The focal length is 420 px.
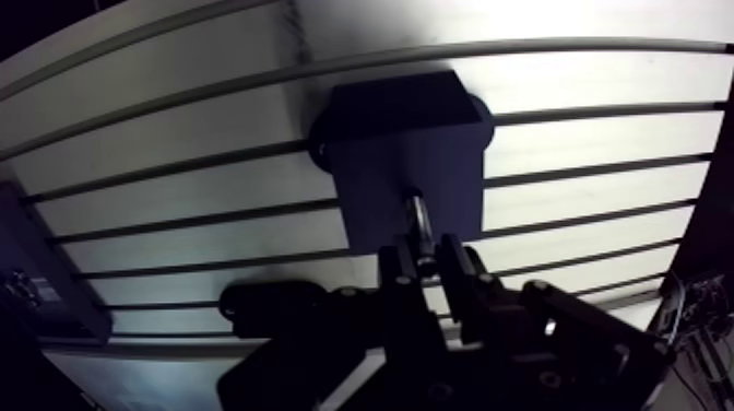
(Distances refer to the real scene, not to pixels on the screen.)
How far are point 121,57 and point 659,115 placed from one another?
0.38 meters

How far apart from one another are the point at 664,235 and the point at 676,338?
6.975 ft

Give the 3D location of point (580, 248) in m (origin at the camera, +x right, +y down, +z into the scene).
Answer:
(0.203, 0.034, 0.330)

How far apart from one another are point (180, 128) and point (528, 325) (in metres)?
0.24

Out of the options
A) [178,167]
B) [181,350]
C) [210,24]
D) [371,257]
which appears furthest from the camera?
[181,350]

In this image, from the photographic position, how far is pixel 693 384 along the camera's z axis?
1620mm

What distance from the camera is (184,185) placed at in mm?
292

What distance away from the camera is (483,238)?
0.33 m

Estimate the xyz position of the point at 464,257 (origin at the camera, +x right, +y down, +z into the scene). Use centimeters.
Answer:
(4.3, 1.8, 15.3)

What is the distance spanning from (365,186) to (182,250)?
0.665 ft

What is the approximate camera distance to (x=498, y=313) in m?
0.11

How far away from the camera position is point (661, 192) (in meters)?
0.29

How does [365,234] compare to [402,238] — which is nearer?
[402,238]

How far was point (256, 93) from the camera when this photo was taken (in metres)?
0.25

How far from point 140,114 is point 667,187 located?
0.42m

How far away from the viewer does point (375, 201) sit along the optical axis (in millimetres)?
211

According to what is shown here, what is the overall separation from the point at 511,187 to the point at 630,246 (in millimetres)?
159

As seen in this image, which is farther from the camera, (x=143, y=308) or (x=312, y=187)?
(x=143, y=308)

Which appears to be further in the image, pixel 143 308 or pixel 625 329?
pixel 143 308

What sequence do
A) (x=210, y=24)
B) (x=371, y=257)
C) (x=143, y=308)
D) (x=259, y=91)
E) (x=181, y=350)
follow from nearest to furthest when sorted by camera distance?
(x=210, y=24)
(x=259, y=91)
(x=371, y=257)
(x=143, y=308)
(x=181, y=350)

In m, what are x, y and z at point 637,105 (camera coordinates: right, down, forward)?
(0.211, -0.077, 0.249)

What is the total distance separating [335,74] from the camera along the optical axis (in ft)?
0.79

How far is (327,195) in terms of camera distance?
29.7cm
